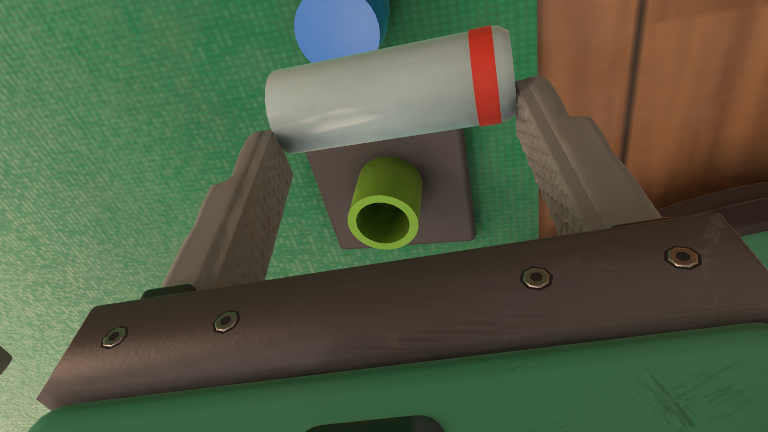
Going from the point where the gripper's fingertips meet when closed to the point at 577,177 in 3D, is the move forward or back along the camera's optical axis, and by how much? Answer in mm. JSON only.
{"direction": "back", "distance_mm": 55}

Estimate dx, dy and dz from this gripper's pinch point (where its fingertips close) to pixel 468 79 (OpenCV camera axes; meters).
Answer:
(0.021, -0.011, -0.021)

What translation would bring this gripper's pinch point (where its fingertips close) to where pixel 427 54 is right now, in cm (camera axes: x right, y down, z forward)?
(0.9, -2.0, -1.7)

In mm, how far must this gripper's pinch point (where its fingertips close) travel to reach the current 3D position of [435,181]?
259

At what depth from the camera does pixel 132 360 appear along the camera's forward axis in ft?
0.251

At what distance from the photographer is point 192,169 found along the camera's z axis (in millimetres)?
467

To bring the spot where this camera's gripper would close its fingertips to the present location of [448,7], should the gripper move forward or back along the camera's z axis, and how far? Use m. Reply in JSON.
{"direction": "forward", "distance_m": 0.178}

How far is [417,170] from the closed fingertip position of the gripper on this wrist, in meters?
0.252

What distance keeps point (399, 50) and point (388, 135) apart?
0.027m

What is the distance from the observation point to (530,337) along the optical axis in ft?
0.210

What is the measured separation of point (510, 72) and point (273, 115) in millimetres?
77

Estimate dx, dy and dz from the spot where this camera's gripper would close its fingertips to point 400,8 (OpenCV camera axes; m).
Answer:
(0.008, -0.122, 0.183)

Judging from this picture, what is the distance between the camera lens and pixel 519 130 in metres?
0.155

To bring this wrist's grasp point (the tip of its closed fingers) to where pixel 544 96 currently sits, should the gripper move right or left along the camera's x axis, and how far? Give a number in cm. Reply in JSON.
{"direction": "right", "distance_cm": 4.2}

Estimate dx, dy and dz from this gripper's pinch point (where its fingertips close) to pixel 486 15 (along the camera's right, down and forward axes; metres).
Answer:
(0.070, -0.115, 0.179)

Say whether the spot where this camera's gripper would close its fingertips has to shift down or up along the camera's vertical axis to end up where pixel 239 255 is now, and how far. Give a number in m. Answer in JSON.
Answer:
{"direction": "down", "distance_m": 0.039}

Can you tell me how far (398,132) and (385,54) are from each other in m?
0.025

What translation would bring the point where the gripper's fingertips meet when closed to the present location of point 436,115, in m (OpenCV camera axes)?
(0.013, -0.002, -0.014)

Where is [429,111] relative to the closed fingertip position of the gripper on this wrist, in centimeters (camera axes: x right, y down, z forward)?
(1.0, -0.3, -1.5)

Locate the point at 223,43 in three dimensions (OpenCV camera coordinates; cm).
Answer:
(-12.9, -13.8, 37.9)
